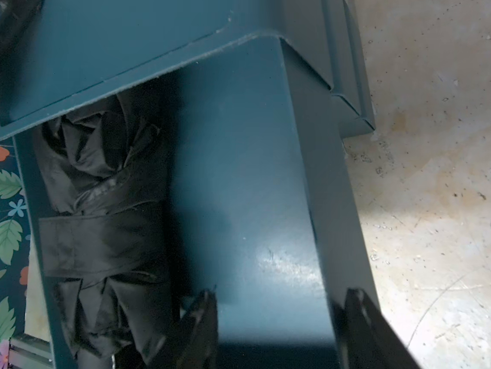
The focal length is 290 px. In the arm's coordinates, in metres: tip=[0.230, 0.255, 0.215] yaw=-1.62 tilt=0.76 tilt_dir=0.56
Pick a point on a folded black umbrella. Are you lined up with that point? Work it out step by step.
Folded black umbrella: at (105, 224)
Where the gripper would land if lowered straight down: (374, 227)
Gap right in the picture: about -0.097 m
Gap up in the picture: about 0.018 m
Picture right, in the arm's axes = (cos(yaw), sin(yaw)) = (cos(-1.62), sin(-1.62)) = (-0.049, -0.999)
Picture up, in the arm's axes = (-sin(yaw), cos(yaw)) = (0.999, -0.049)
Move = gap right * picture right + gap up * picture up = -0.097 * (-0.049, -0.999) + 0.018 * (0.999, -0.049) = (0.023, 0.096) m
Target = tip + move = (0.230, 0.255) + (0.023, 0.096) = (0.253, 0.351) m
Distance to move = sqrt(0.023^2 + 0.096^2) = 0.099 m
Lined up (within 0.02 m)? 0.099 >= 0.02, so no
